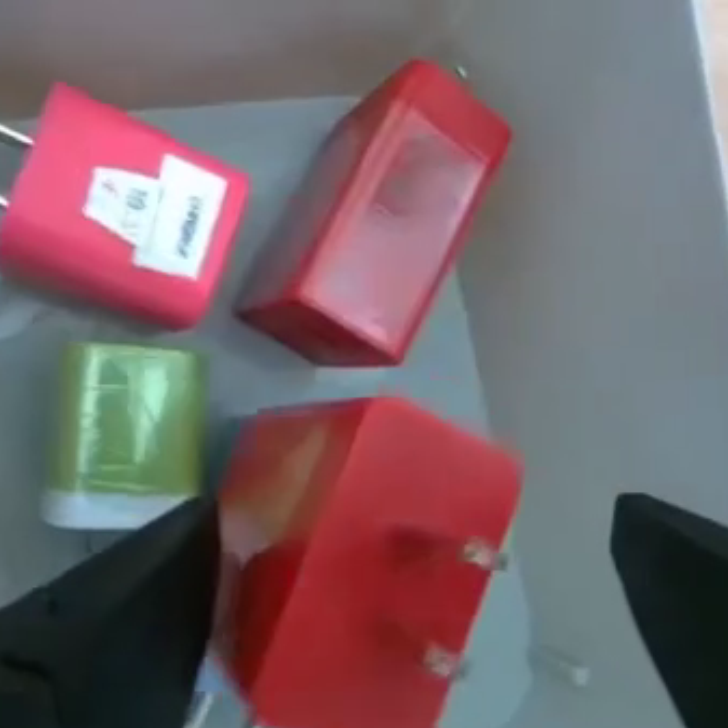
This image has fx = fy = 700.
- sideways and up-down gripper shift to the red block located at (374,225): left by 0.2in, then up by 1.6in
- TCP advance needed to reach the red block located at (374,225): 1.4in
